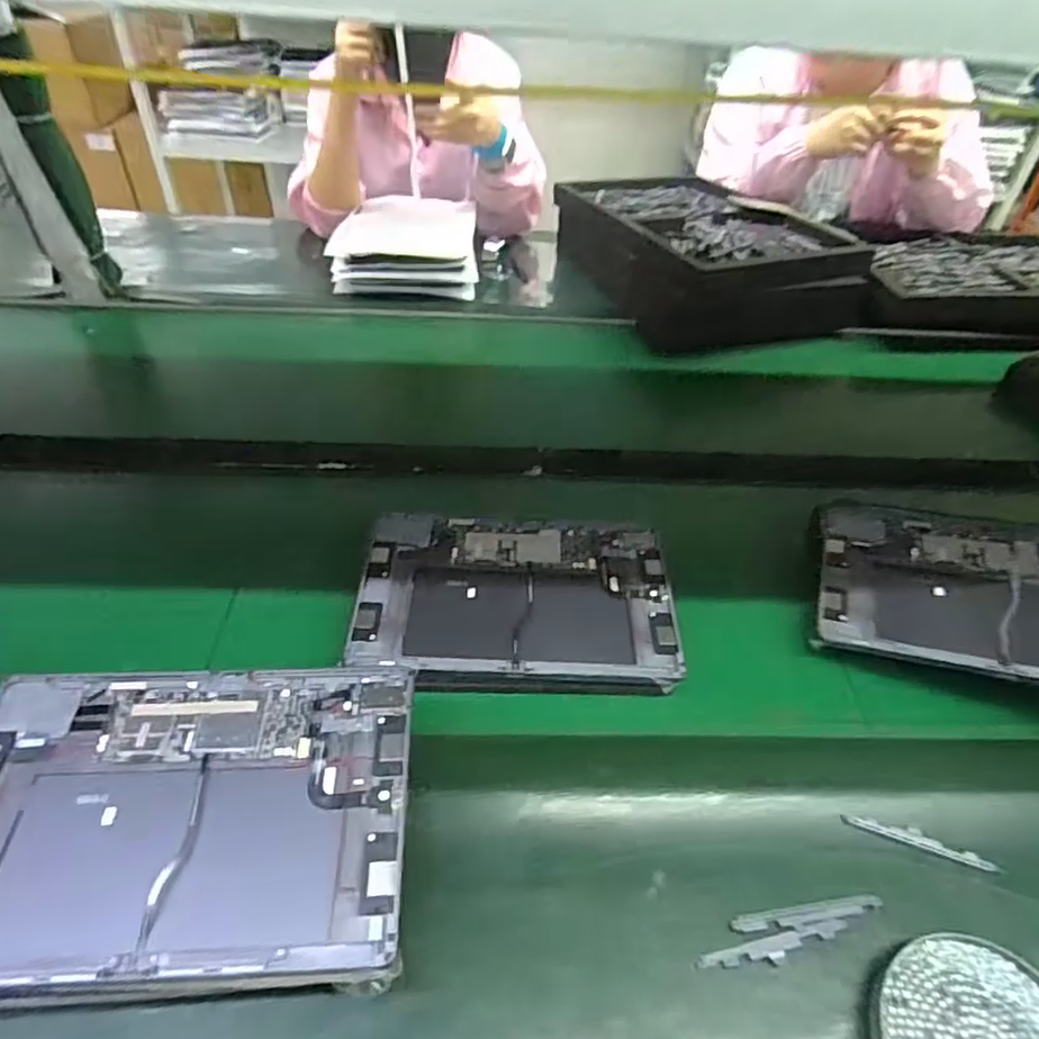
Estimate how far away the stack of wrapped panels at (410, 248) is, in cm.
105.0
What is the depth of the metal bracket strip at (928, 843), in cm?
43.3
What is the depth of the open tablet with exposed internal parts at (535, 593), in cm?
54.4
